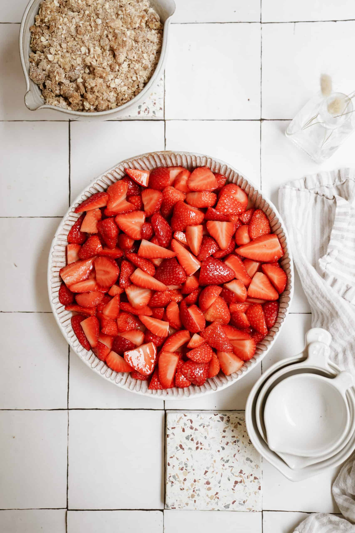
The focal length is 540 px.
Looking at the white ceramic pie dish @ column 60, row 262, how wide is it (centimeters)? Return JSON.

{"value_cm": 26.6}

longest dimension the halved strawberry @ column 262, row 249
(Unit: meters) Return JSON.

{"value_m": 0.048}

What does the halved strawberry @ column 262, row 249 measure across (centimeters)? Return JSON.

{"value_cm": 2.8}

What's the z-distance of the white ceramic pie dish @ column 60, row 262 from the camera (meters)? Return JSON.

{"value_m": 0.602}

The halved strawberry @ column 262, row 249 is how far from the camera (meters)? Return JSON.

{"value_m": 0.580}

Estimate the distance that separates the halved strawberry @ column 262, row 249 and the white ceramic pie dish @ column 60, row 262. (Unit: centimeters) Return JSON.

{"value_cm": 22.4}

